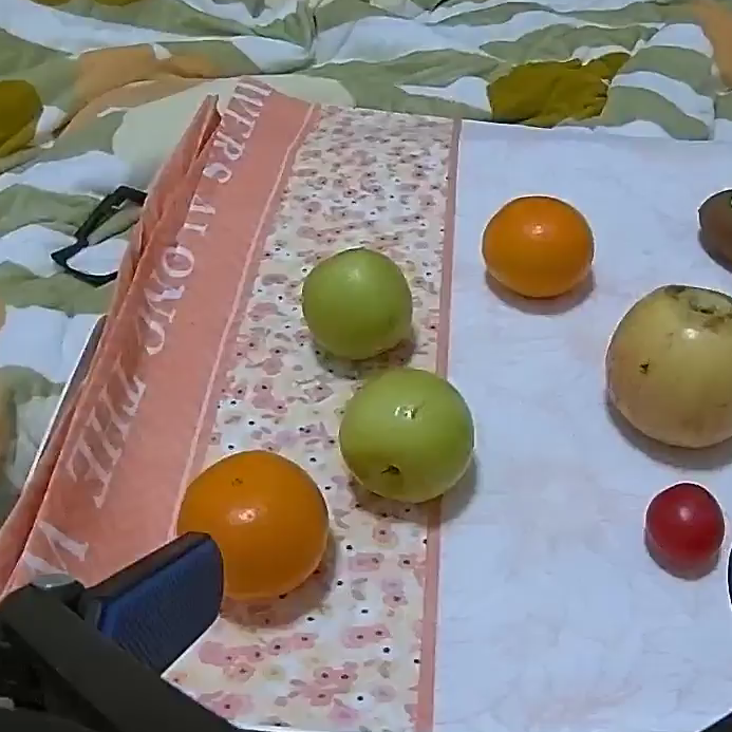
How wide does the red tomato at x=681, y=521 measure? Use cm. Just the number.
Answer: 3.1
